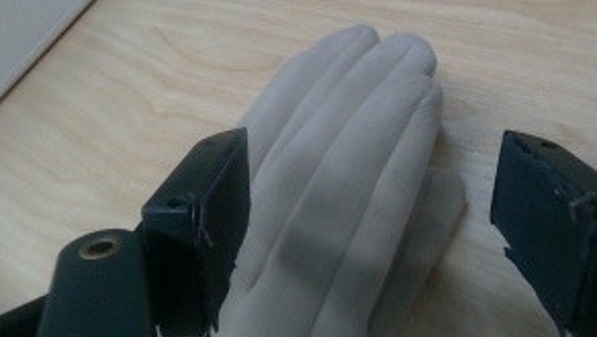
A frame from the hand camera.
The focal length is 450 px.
(1) Which is at a greater distance from the camera, the point at column 193, row 299 or the point at column 330, row 309?
Solution: The point at column 330, row 309.
(2) What's the as-the-crow-flies distance from the point at column 330, row 309 to the point at column 90, row 176? No need to be exact.
Solution: 16 cm.
(3) Tell me the distance between the camera and the point at column 3, row 82. No need to be exact.
Solution: 28 cm.
(4) Is the point at column 362, row 123 less than 6.3 cm out from the lens?
Solution: Nope.
(5) What's the distance from my viewpoint to the point at column 86, row 141? No need to be exact.
Solution: 23 cm.
